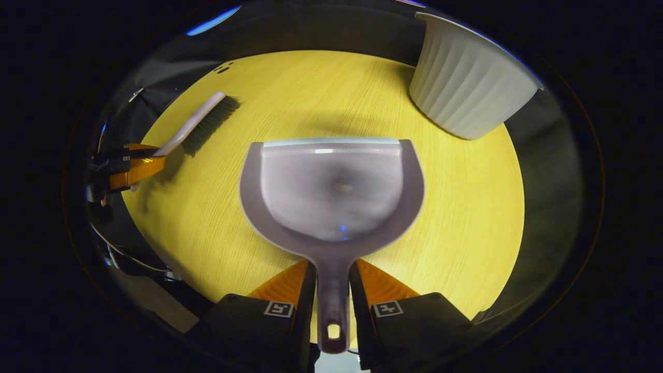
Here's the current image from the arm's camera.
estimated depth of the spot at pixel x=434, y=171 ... 20.2 centimetres
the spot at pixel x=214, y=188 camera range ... 19.5 centimetres
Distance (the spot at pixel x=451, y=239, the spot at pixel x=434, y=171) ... 11.1 centimetres
